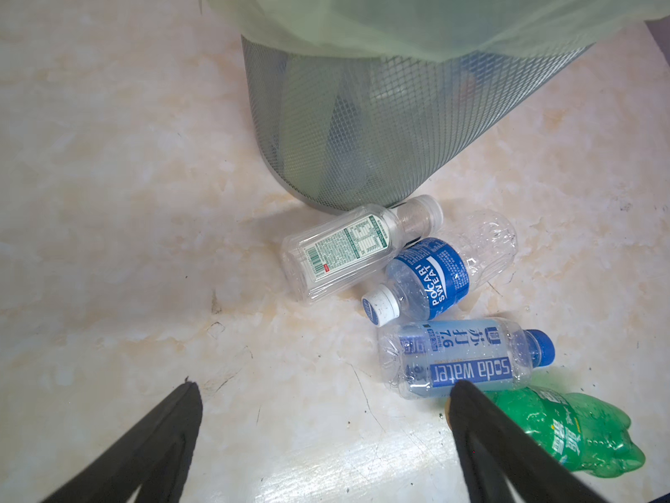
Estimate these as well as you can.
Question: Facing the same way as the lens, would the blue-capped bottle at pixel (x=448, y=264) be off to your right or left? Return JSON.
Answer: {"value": "right"}

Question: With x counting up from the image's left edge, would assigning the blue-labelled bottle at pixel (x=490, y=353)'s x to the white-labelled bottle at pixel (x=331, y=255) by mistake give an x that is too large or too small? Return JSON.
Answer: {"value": "too large"}

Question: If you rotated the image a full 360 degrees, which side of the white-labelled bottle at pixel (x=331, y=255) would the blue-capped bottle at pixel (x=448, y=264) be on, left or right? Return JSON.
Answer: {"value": "right"}

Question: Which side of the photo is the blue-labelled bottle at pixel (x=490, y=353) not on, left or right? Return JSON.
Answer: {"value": "left"}

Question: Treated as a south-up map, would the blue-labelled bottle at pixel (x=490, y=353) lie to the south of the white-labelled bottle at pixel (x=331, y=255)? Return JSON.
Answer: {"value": "no"}

